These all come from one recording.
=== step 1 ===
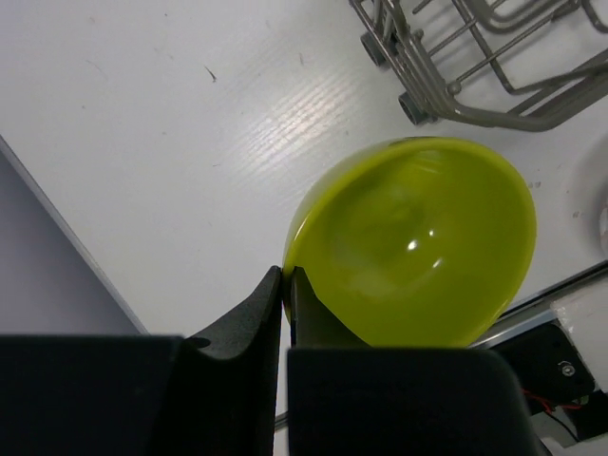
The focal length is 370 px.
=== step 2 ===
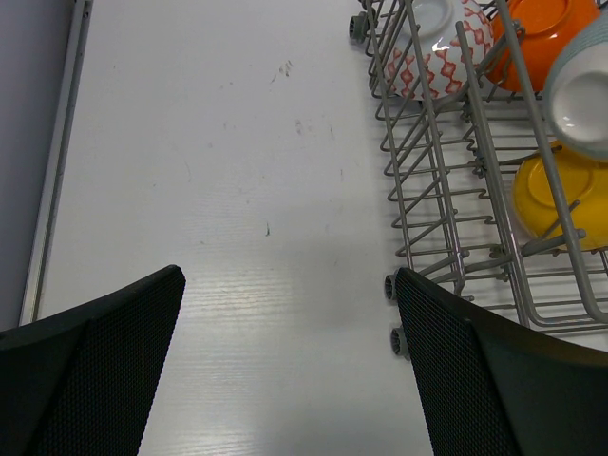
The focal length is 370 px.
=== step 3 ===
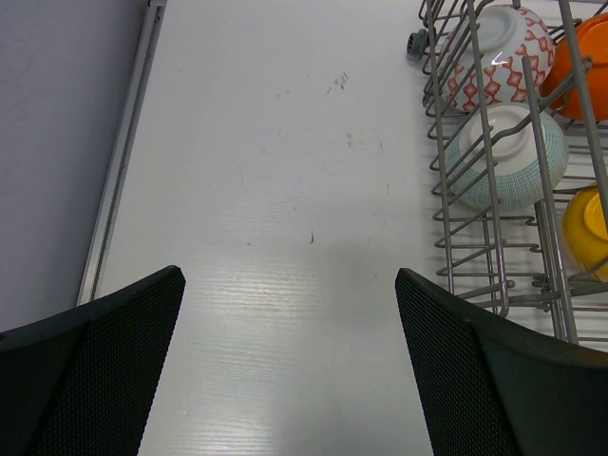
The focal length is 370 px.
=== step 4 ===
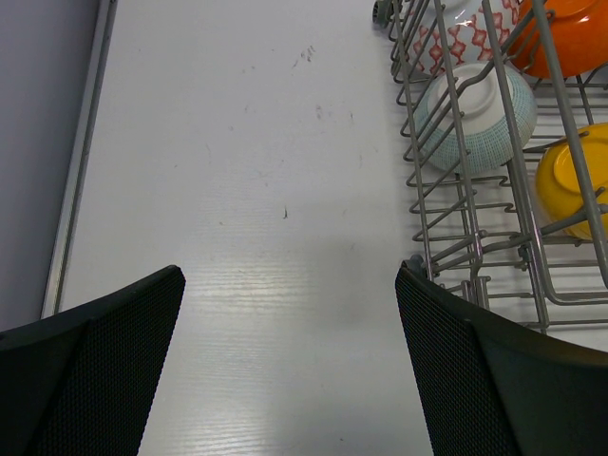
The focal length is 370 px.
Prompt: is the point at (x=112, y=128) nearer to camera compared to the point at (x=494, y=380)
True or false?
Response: False

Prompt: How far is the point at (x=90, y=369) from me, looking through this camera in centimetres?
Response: Close to 8.6 cm.

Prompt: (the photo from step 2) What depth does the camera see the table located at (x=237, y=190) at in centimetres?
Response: It's 41.3 cm away.

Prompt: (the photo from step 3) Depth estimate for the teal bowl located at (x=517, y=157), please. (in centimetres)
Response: Roughly 32.4 cm from the viewpoint.

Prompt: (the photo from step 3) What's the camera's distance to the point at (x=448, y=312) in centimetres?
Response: Its depth is about 9.7 cm.

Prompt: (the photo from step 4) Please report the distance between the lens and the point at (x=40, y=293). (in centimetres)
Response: It's roughly 38.8 cm from the lens.

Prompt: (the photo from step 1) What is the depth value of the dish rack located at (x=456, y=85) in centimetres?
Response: Roughly 27.9 cm from the viewpoint.

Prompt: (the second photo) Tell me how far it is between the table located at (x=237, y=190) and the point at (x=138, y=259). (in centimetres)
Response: Estimated: 12.7 cm.

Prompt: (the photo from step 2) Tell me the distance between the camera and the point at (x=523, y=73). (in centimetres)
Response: It's 18.9 cm away.

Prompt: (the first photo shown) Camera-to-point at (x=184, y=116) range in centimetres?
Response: 33.4 cm, roughly.

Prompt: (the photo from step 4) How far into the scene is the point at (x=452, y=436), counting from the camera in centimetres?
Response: The point at (x=452, y=436) sits about 9.4 cm away.

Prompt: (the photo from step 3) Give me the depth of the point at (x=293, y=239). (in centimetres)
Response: Close to 41.4 cm.

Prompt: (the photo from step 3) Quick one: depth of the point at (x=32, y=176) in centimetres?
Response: 35.0 cm from the camera.

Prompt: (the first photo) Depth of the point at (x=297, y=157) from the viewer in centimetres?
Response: 32.4 cm or so.

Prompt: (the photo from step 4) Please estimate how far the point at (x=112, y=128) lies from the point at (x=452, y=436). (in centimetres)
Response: About 45.5 cm, straight-line.

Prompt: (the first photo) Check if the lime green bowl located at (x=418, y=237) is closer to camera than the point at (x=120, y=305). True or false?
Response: True

